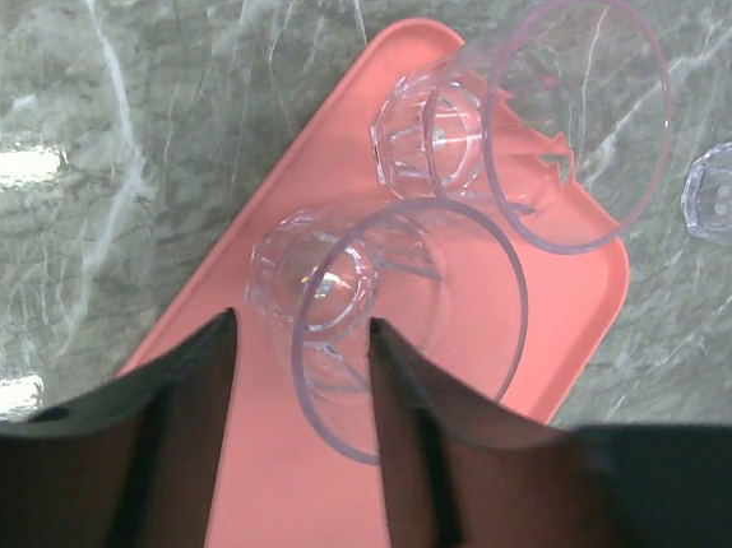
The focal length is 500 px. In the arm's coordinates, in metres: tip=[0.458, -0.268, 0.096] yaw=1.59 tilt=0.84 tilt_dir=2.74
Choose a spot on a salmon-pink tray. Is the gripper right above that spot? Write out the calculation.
Salmon-pink tray: at (296, 505)
Where the gripper would land: (239, 286)
Error right in the picture: about 0.029 m
Error up in the picture: about -0.115 m
Picture right, in the arm's axes = (cos(yaw), sin(yaw)) = (cos(1.59), sin(1.59)) = (-0.019, 1.000)
Picture up, in the arm's axes = (-sin(yaw), cos(yaw)) = (-1.000, -0.019)
Move = error right * picture right + error up * picture up = 0.029 * (-0.019, 1.000) + (-0.115) * (-1.000, -0.019) = (0.114, 0.031) m
Goal = tip + move = (0.458, -0.268) + (0.114, 0.031) = (0.572, -0.237) m
Length of the move = sqrt(0.114^2 + 0.031^2) = 0.118 m
Lined up (within 0.02 m)? 0.118 >= 0.02, so no
